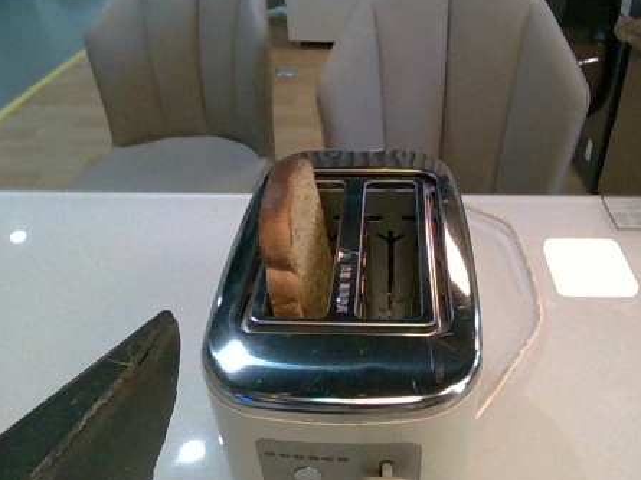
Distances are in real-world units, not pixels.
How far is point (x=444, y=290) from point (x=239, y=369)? approximately 12.1 cm
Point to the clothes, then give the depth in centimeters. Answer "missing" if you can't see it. missing
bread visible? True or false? true
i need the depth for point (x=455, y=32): approximately 103.5 cm
